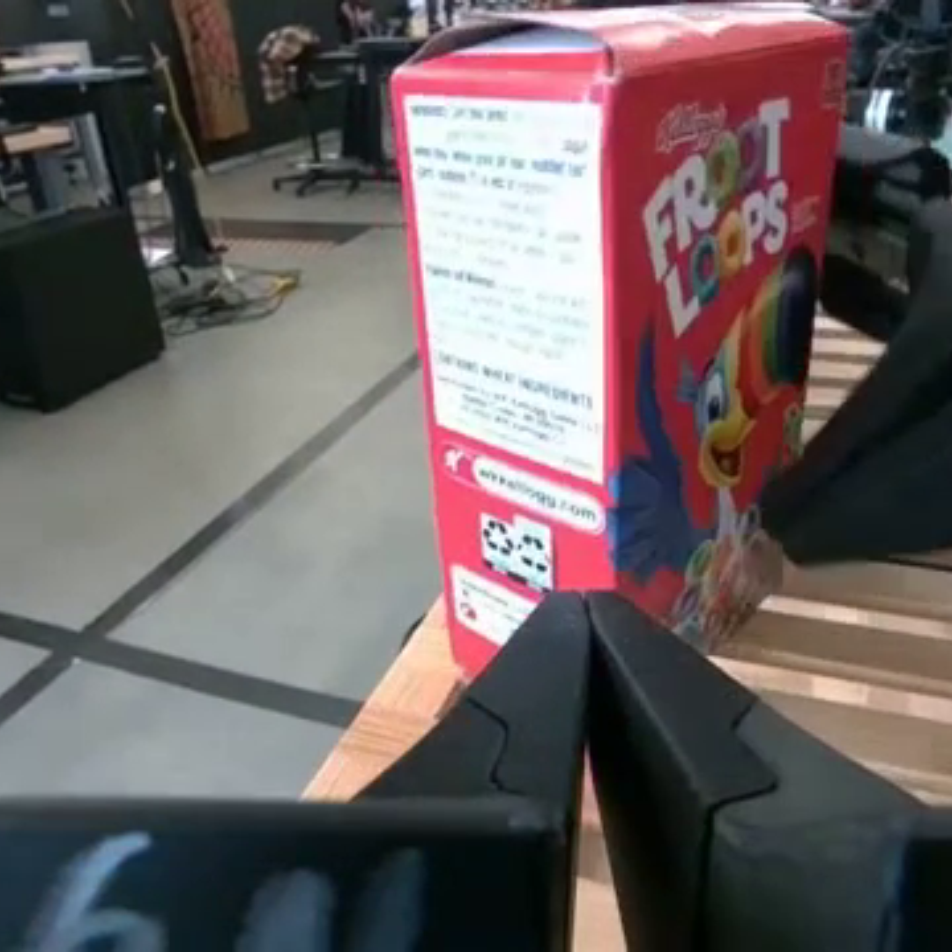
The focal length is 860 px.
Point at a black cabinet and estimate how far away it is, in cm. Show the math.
Pixel: (59, 300)
Opposite edges: (33, 217), (86, 392)
Size in pixels = √((86 - 33)² + (392 - 217)²) = 183 px
Physical size ≈ 60.1 cm
Distance from the camera = focal length · physical size / size in pixels = 860 · 60.1 / 183 = 282.4 cm
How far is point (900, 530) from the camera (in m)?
0.172
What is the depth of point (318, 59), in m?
5.137
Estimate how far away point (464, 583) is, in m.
0.171
